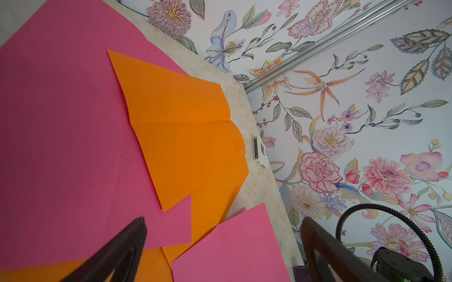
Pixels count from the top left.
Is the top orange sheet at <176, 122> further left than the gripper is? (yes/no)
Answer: Yes
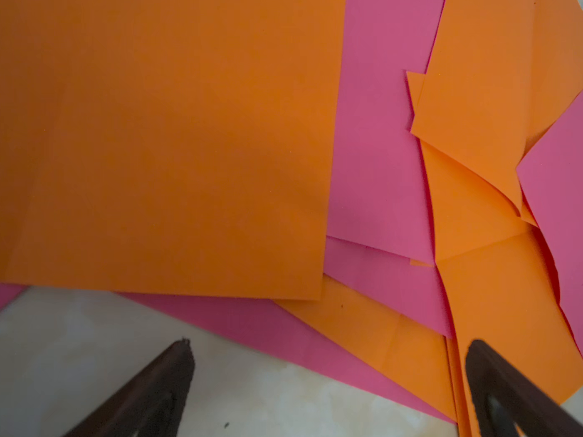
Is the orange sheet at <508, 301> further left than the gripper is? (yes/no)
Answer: No
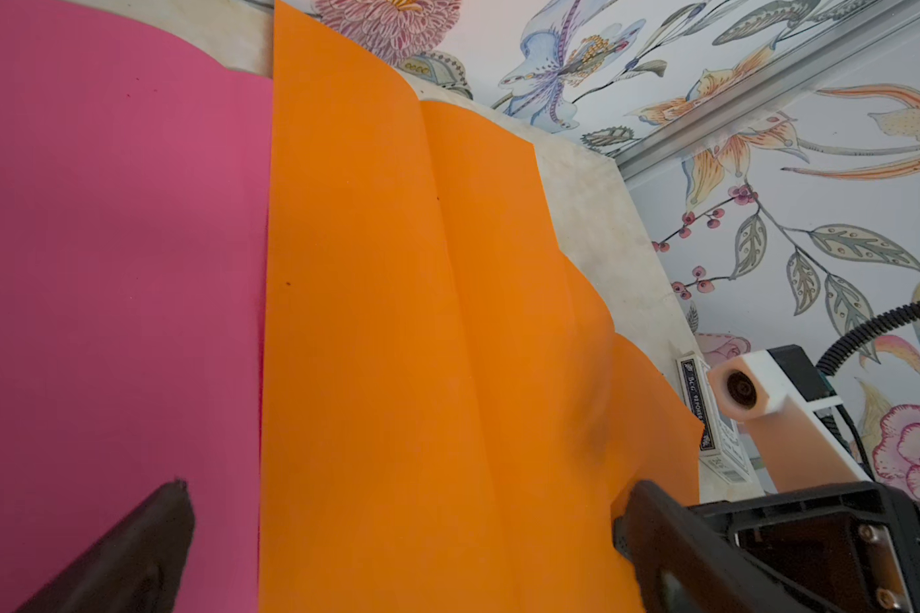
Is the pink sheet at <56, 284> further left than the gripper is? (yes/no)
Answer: Yes
